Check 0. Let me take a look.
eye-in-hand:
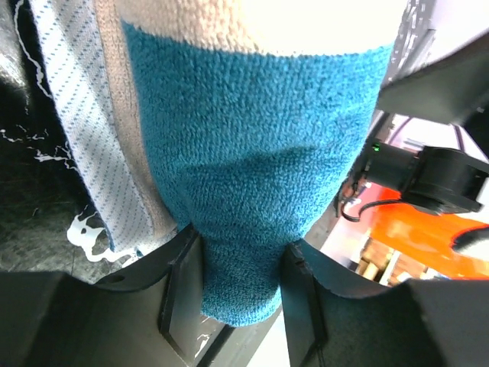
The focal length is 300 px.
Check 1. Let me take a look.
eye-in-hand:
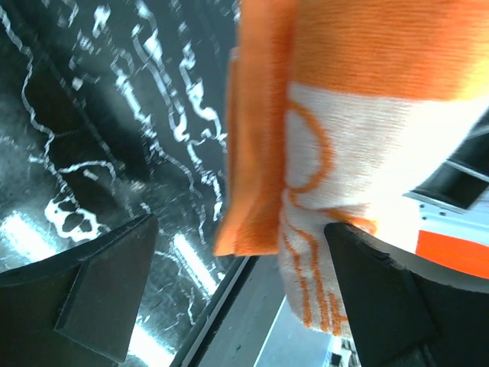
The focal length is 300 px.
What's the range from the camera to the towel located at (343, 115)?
10.7 cm
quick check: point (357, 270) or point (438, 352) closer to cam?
point (438, 352)
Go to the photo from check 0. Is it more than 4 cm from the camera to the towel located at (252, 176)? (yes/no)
yes
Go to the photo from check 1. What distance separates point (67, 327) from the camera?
7.6 cm
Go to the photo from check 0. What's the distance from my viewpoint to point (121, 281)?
6.8 cm
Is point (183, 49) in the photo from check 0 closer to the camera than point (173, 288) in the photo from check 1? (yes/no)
yes
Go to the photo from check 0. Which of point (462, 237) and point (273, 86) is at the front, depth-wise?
point (273, 86)
